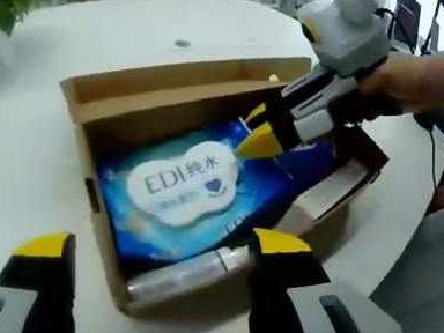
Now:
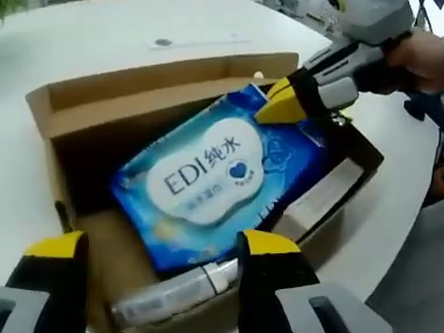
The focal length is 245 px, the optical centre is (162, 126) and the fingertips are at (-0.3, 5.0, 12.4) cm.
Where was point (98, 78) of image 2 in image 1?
[123, 73]
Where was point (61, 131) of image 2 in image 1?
[92, 117]
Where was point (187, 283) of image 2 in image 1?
[202, 267]
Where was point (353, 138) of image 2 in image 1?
[360, 139]
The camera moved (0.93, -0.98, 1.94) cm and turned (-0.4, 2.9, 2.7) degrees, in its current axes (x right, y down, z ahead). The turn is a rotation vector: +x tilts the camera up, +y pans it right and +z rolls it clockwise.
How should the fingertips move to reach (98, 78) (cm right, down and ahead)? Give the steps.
In image 1: (123, 73)
Lens distortion: small
With the camera's turn undone = (123, 73) rotated by (0.4, -2.9, -2.7) degrees = (108, 73)
Shift in x = 108 − 98 = 10 px
Pixels from centre = 108 − 162 = -54 px
Depth = (focal length × move right − pixels from centre × move ahead) ÷ shift = (245 × 0.93 − (-54) × 1.94) ÷ 10 = (227.85 − (-104.76)) ÷ 10 = 332.61 ÷ 10 = 33.3 cm
Right of the camera ≈ -9.0 cm
Down from the camera ≈ -6.8 cm
From the fingertips = (right, down, depth) − fingertips = (-9.0, -6.8, 33.3) − (-0.3, 5.0, 12.4) = (-8.7, -11.8, 20.9) cm
Between the fingers? no
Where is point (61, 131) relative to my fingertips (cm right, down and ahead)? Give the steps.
In image 1: (92, 117)
Lens distortion: too large to triangulate
Depth ≈ 19.1 cm
Right of the camera ≈ -8.4 cm
Down from the camera ≈ 0.4 cm
From the fingertips = (right, down, depth) − fingertips = (-8.4, 0.4, 19.1) − (-0.3, 5.0, 12.4) = (-8.1, -4.6, 6.7) cm
Between the fingers? no
